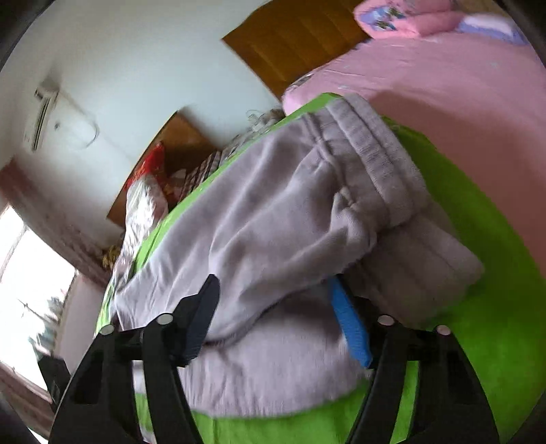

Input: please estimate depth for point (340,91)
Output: 58.0 centimeters
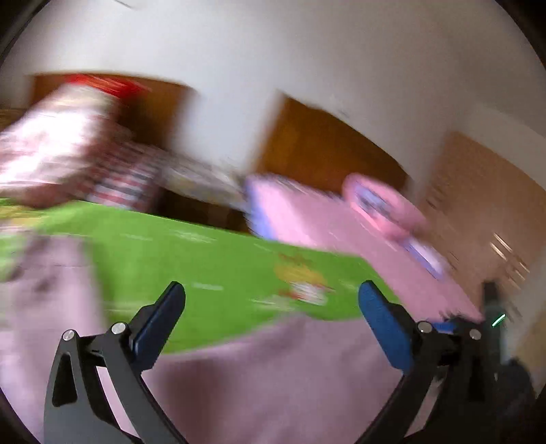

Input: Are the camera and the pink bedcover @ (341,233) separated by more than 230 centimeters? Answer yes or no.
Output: no
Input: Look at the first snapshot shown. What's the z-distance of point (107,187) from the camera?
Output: 163.3 centimeters
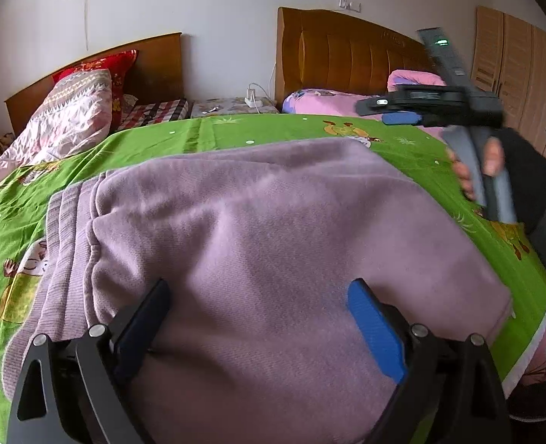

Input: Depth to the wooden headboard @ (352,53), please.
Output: 120.6 centimeters
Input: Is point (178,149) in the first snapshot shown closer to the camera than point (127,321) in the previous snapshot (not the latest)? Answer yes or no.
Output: no
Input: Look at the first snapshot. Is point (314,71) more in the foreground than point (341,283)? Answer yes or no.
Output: no
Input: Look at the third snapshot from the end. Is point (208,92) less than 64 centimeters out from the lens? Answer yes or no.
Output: no
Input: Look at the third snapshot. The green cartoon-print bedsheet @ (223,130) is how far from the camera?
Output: 39.0 centimeters
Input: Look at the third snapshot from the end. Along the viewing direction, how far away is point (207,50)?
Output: 102.3 centimeters
